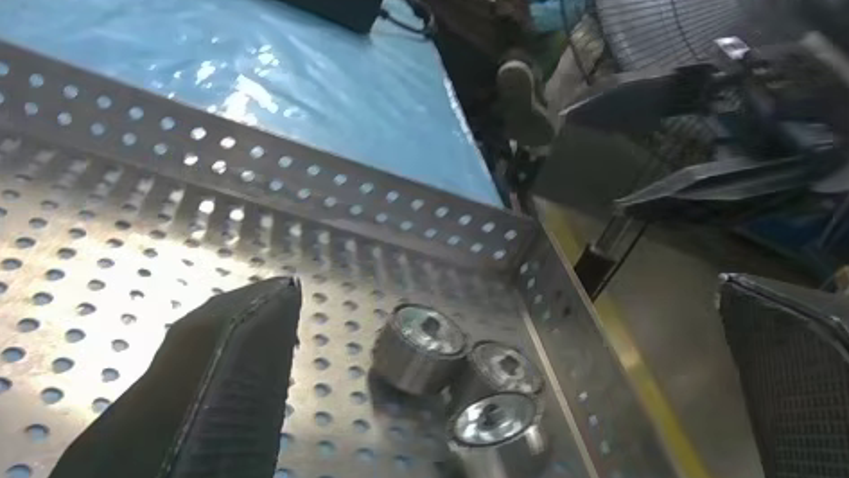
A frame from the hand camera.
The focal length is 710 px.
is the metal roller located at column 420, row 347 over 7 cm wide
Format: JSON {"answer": false}
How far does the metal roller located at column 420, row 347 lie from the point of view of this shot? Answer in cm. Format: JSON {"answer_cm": 28.8}
